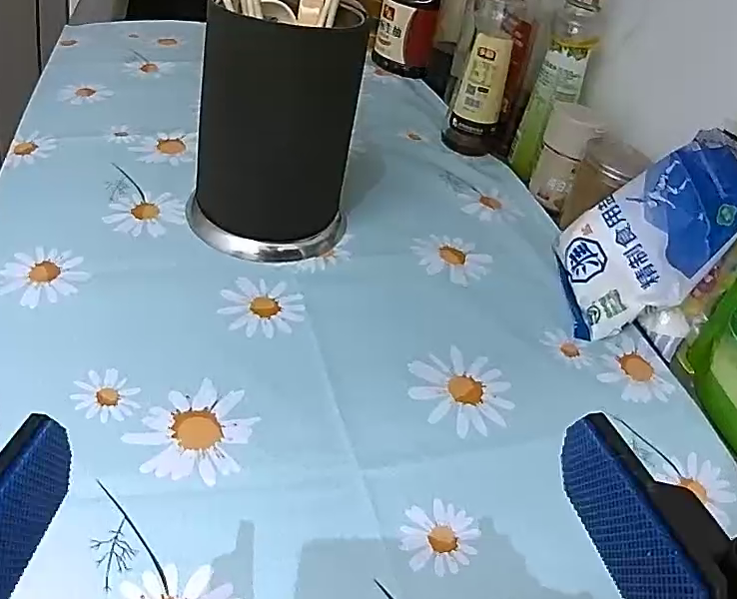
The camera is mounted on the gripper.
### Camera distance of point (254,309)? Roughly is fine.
38 cm

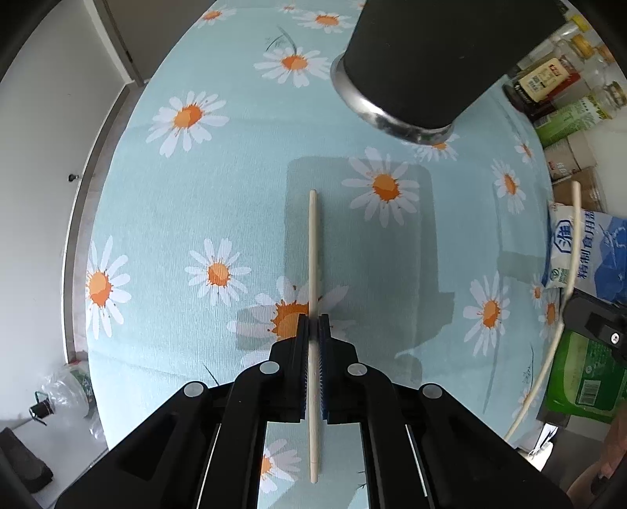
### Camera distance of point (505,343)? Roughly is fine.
16 cm

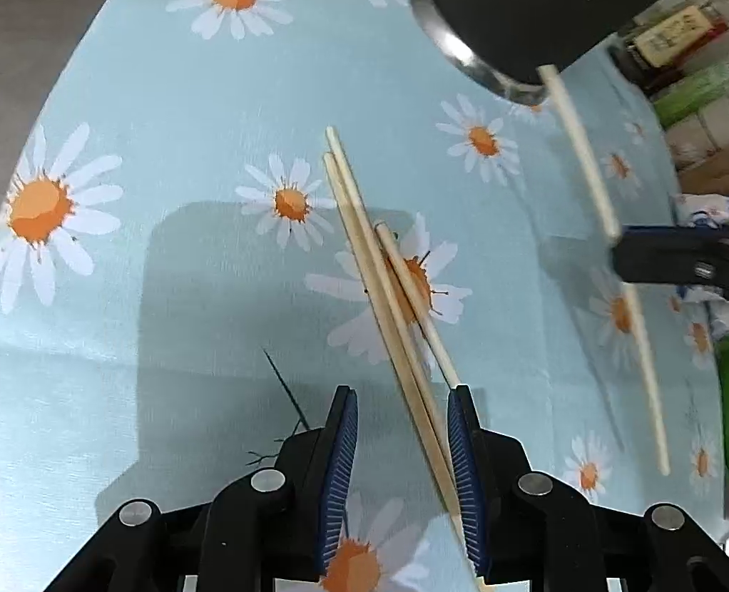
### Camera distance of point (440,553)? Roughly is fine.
14 cm

